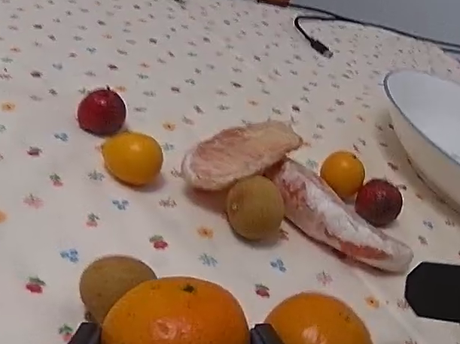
is the small orange fruit seen at (132,155) farther from the camera than the large round orange seen at (174,338) or closer? choose one please
(1) closer
(2) farther
(2) farther

In the camera view, which way is the brownish round fruit seen at (253,202) from the large round orange seen at (174,338): left or right?
(1) right
(2) left
(1) right

Which side of the image would the brownish round fruit seen at (253,202) move toward on its way to the small orange fruit seen at (132,155), the left or the right?
(1) left
(2) right
(1) left

Is the width of the small orange fruit seen at (132,155) shorter than 4cm?
(1) No
(2) Yes
(2) Yes

Check this for me: is the brownish round fruit seen at (253,202) wider than 4cm?
(1) Yes
(2) No
(2) No

Hey, in this wrist-cam shot, is the large round orange seen at (174,338) down or up from the small orange fruit seen at (132,155)?
(1) up
(2) down
(2) down

The large round orange seen at (174,338) is staying where it is; to get the brownish round fruit seen at (253,202) there, must it go farther from the camera or closer to it?
(1) closer
(2) farther
(1) closer

